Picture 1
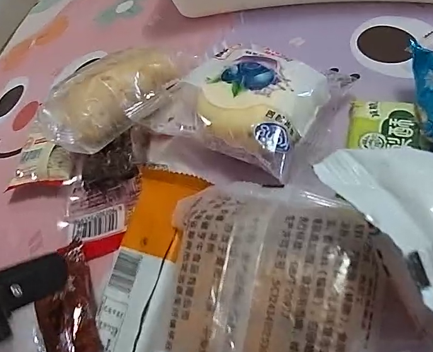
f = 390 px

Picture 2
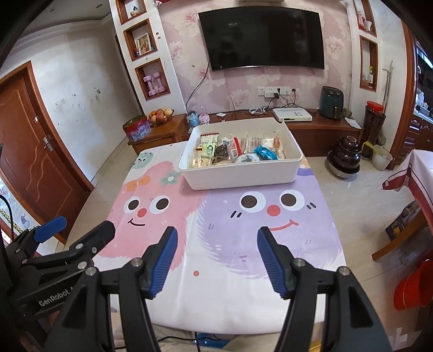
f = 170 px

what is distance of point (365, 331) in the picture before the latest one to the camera Point (365, 331) in the picture before the latest one sits about 11.4 cm away.
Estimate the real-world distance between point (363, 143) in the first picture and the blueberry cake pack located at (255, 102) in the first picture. Estimated: 5.4 cm.
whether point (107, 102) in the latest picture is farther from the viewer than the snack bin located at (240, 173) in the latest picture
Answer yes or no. yes
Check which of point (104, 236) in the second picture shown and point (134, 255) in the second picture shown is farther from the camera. Point (134, 255) in the second picture shown is the more distant one.
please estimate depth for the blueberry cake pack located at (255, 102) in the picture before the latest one Looks like 18.1 cm.
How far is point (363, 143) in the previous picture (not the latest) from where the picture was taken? It's 17.3 cm away.
